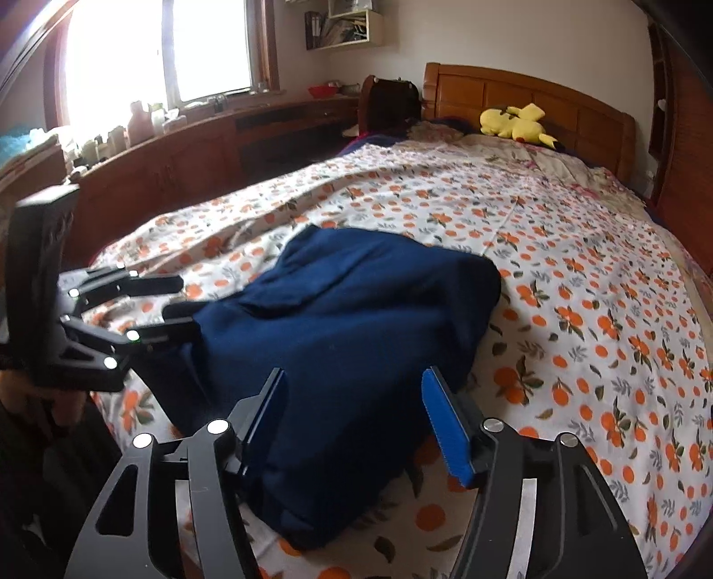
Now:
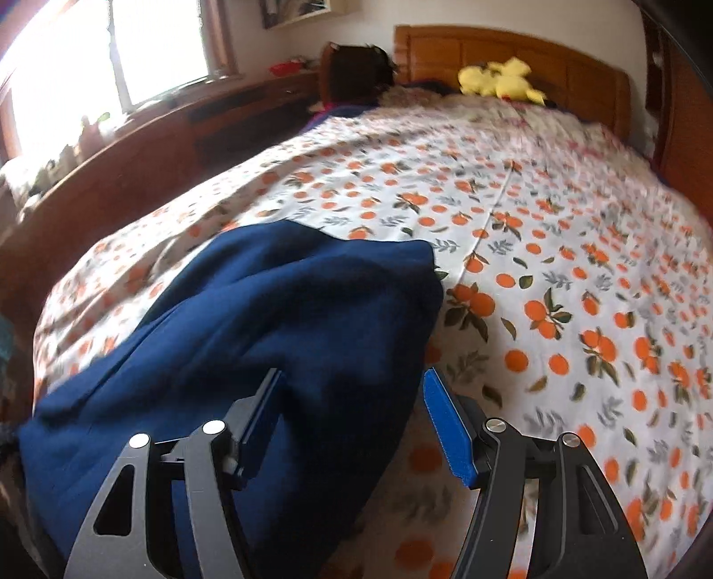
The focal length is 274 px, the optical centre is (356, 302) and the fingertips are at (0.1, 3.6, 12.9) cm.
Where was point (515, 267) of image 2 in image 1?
[511, 266]
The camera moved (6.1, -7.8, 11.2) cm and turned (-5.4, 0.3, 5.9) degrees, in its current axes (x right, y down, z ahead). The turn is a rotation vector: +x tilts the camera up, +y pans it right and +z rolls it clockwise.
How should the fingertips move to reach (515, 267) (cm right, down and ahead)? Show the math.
Same point in image 1: (511, 266)
Lens distortion: too large to triangulate
Depth by eye: about 25.6 cm
Right of the camera: about 17.0 cm
Down from the camera: about -3.8 cm
Offset = (right, down, depth) - fingertips = (17.0, -3.8, 25.6) - (0.1, 3.6, 12.9) = (16.9, -7.4, 12.7) cm
If I closed now, would that point be between the fingertips? no
